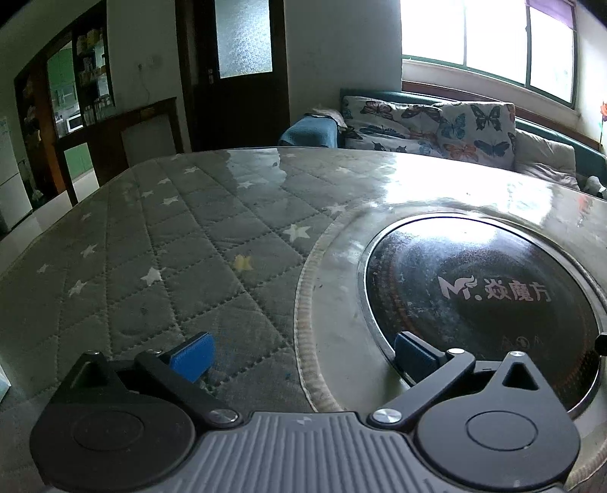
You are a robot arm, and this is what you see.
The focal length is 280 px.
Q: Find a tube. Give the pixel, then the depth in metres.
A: I can't spot any tube.
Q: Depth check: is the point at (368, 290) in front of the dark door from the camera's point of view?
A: Yes
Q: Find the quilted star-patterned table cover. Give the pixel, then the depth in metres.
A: (159, 243), 0.240 m
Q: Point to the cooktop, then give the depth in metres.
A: (486, 303), 0.171 m
